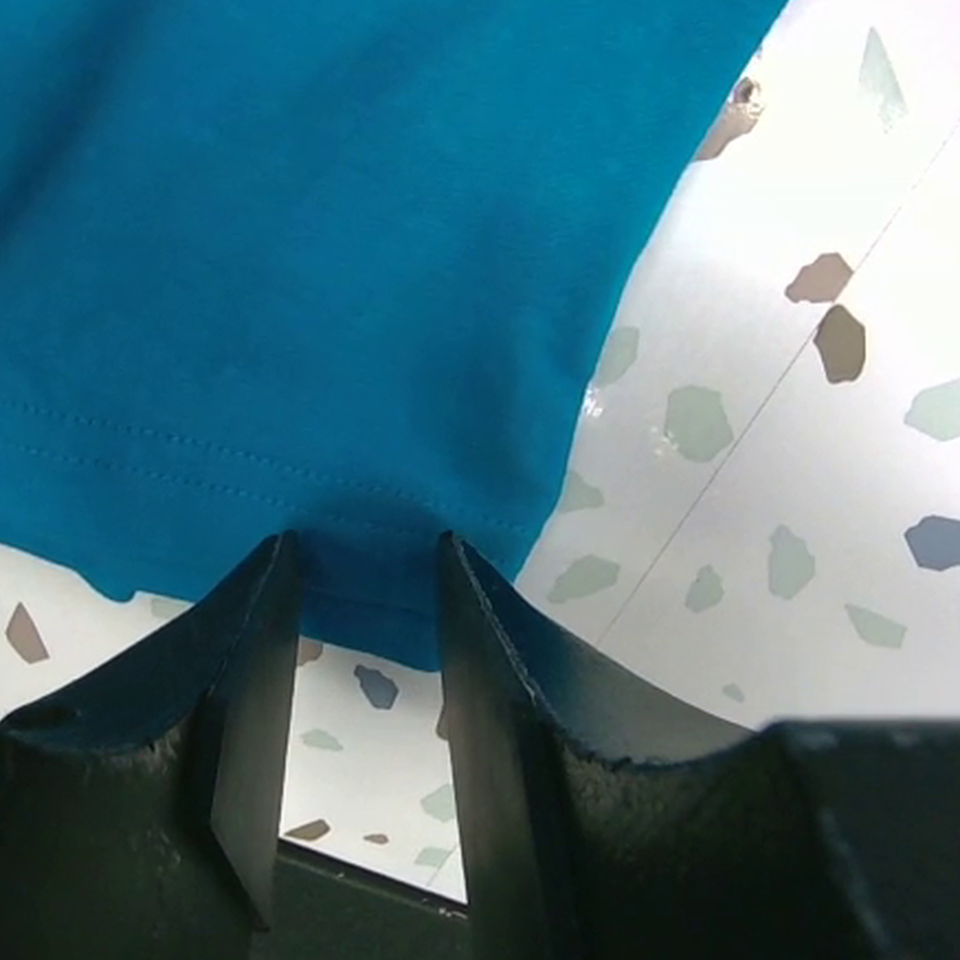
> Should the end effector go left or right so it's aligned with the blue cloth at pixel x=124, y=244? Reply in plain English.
With respect to the fingers, the blue cloth is located on the left.
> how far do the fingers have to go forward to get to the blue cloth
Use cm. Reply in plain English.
Counting only the direction the gripper points, the blue cloth is ahead of the jaw tips by 3.0 cm.
